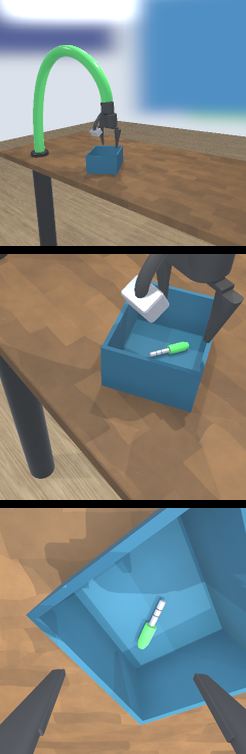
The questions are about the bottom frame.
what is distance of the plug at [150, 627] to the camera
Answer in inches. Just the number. 6.8
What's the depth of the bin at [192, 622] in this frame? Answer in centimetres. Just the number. 18.5
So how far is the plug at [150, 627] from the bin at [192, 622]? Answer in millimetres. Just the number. 51
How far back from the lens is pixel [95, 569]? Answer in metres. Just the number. 0.083
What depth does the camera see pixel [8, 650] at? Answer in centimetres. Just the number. 20.2
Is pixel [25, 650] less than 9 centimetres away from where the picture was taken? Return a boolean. false
